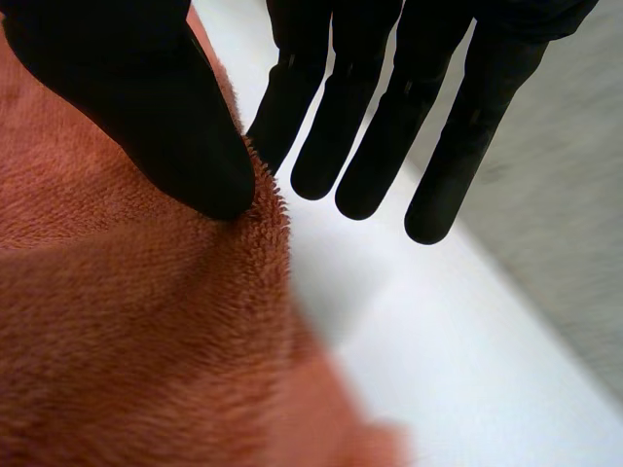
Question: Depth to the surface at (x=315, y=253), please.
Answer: 26.5 centimetres

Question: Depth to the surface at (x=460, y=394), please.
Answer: 24.9 centimetres

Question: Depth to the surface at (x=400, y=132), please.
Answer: 13.0 centimetres

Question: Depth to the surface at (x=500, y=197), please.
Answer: 45.3 centimetres

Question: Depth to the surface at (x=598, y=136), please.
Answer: 39.5 centimetres

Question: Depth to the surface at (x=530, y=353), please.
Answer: 38.2 centimetres

